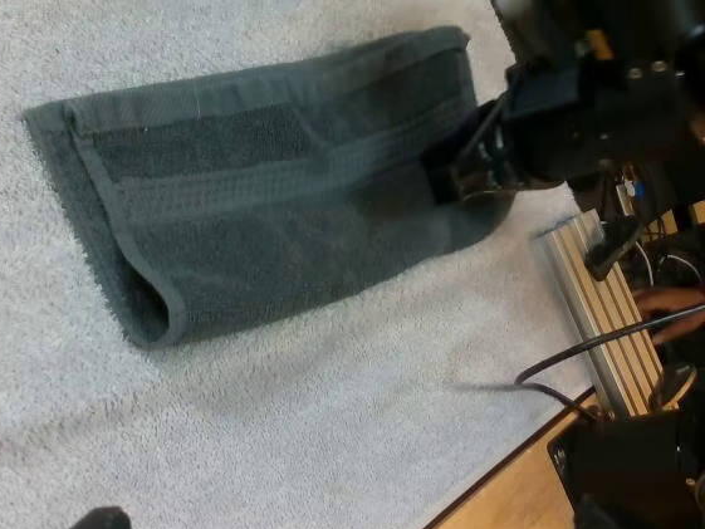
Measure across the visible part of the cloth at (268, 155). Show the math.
Real size ≈ 14.3 cm
Opposite edges: (251, 70), (299, 311)
Size in pixels = √((299 - 251)² + (311 - 70)²) = 246 px
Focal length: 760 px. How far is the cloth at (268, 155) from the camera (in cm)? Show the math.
Depth = focal length × real size / size in pixels = 760 × 14.3 / 246 = 44.2 cm
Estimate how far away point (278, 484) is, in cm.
38.6
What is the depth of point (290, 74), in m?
0.454
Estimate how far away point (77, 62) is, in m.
0.375
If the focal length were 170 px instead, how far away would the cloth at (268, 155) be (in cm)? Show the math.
Depth = focal length × real size / size in pixels = 170 × 14.3 / 246 = 9.9 cm
